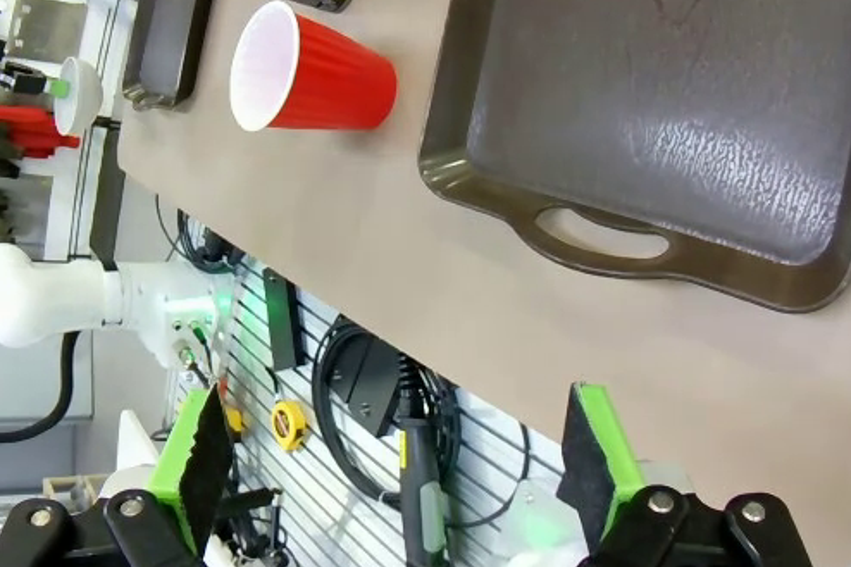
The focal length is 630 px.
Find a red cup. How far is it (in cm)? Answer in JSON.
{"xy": [300, 74], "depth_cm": 42.1}
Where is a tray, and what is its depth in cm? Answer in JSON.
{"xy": [672, 28], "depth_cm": 31.2}
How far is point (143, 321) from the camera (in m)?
0.96
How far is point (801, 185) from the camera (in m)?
0.26
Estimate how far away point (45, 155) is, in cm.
374.5
